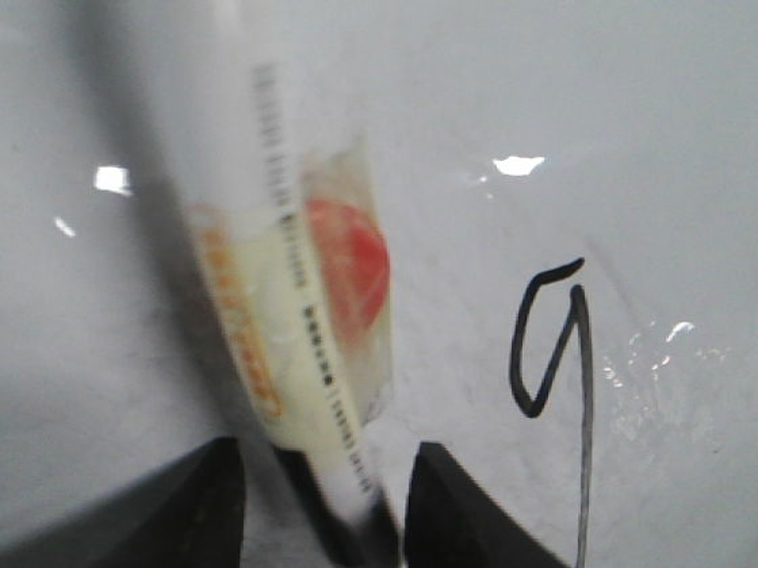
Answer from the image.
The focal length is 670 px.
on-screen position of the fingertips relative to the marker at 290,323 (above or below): below
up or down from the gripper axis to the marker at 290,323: up
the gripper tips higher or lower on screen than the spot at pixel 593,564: higher
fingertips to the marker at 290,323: 2.9 cm
